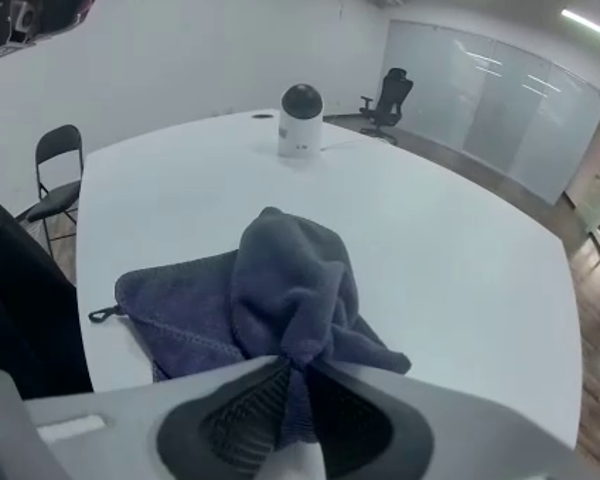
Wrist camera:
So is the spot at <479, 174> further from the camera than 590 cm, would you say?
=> No
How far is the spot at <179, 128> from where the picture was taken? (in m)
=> Estimated at 0.481 m.
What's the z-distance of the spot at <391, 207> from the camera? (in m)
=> Somewhere near 0.243 m.
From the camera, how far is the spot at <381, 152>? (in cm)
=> It's about 37.9 cm away.
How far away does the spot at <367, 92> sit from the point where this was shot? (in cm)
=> About 401.2 cm from the camera.
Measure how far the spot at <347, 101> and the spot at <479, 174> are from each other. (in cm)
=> 274.3 cm or so.
